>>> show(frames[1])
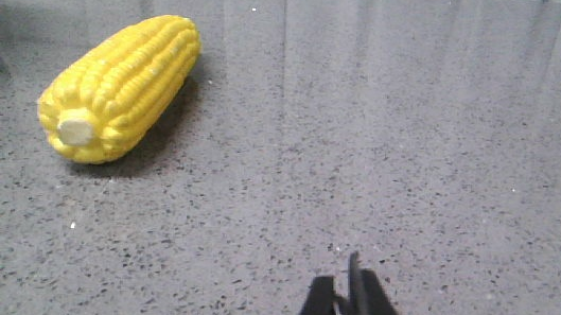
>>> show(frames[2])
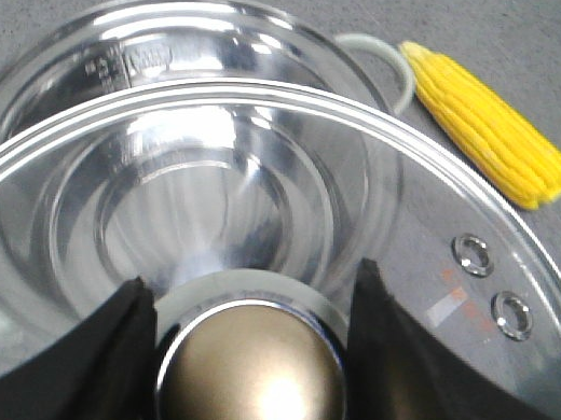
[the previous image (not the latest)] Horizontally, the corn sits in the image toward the left.
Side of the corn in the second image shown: right.
